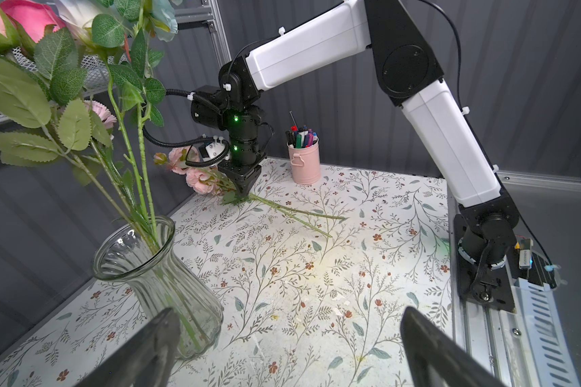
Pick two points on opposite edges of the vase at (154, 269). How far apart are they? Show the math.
True size ≈ 22.2 cm
Opposite edges: (115, 231), (219, 333)
Apparent size = √((219 − 115)² + (333 − 231)²) = 146 px
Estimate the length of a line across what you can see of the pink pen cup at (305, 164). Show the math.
True size ≈ 10.6 cm
Opposite edges: (304, 148), (308, 183)
Apparent size = √((308 − 304)² + (183 − 148)²) = 35 px
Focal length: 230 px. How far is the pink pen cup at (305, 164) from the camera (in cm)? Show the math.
Distance = focal length × true size ÷ apparent size = 230 × 10.6 ÷ 35 = 69.7 cm
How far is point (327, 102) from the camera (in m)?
0.73
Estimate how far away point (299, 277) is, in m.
0.46
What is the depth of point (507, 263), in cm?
41.1
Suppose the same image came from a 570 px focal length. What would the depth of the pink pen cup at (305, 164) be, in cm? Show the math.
Distance = focal length × true size ÷ apparent size = 570 × 10.6 ÷ 35 = 172.6 cm
